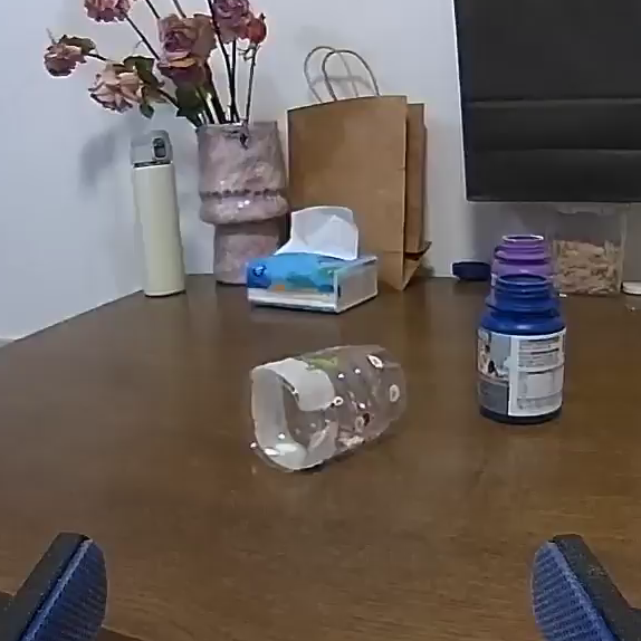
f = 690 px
In which direction, right or left, would the dark blue bottle at (525, 325) travel across the frame if it were brought toward the middle?
Left.
Does the dark blue bottle at (525, 325) appear somewhere other than left of the photo's centre?
Yes.
